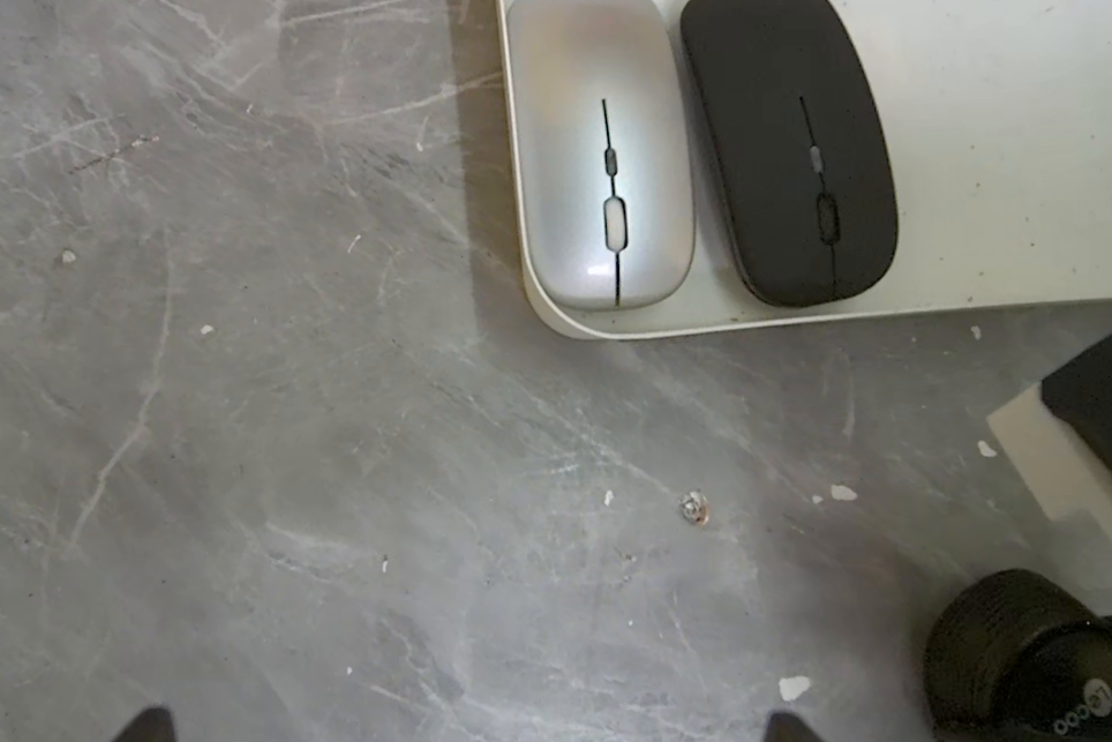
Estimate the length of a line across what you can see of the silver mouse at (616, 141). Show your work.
True span ≈ 5.6 cm
Edges: (516, 151), (688, 135)
Span in pixels = √((688 - 516)² + (151 - 135)²) = 173 px
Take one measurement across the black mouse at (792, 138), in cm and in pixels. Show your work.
True span ≈ 5.7 cm
Edges: (712, 158), (878, 118)
Span in pixels = √((878 - 712)² + (158 - 118)²) = 171 px
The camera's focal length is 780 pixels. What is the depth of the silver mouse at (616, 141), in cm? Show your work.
Depth = focal length × true span / span in pixels = 780 × 5.6 / 173 = 25.2 cm
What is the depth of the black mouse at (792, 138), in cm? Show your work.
Depth = focal length × true span / span in pixels = 780 × 5.7 / 171 = 26.0 cm
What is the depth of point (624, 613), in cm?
24.3
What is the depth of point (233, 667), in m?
0.231
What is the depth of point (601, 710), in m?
0.237
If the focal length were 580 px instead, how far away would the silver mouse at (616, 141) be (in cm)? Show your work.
Depth = focal length × true span / span in pixels = 580 × 5.6 / 173 = 18.8 cm
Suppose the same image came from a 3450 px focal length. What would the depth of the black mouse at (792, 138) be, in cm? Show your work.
Depth = focal length × true span / span in pixels = 3450 × 5.7 / 171 = 115.0 cm
